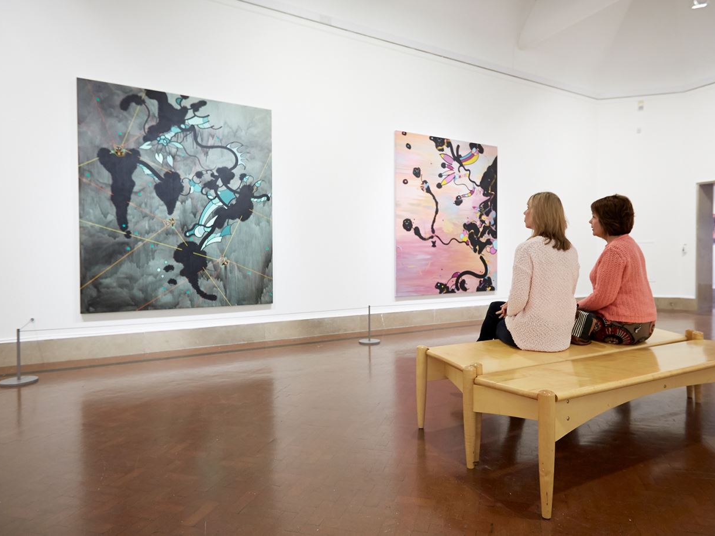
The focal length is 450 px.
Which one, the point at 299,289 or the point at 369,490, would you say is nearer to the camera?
the point at 369,490

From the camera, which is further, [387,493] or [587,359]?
[587,359]

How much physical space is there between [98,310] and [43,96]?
2.21 meters

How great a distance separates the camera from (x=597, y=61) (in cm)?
848

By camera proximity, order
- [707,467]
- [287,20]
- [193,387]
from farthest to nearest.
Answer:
1. [287,20]
2. [193,387]
3. [707,467]

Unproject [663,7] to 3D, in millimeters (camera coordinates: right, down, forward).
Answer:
(5409, -4600, 7579)

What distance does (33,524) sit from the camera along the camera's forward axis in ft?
6.38

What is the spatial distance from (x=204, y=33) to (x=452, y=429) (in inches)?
204

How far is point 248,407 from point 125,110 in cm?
364

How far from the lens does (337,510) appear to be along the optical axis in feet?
6.31

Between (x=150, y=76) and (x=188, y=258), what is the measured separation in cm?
205

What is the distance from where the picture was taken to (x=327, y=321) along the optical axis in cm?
616

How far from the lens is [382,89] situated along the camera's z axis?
656 centimetres

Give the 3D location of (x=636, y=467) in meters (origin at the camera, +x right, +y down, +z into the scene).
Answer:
(1.42, 1.01, 2.19)

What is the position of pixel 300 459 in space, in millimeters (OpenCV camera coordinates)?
(-295, 1018, 2446)

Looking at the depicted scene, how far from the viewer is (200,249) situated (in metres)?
5.43

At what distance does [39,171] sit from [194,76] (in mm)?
1915

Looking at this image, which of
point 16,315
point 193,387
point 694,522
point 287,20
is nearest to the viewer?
point 694,522

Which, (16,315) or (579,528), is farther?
(16,315)

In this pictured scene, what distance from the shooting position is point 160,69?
5.29 metres

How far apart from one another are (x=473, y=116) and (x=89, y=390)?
6417mm

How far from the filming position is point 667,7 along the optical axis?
7551mm

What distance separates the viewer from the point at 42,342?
482 cm
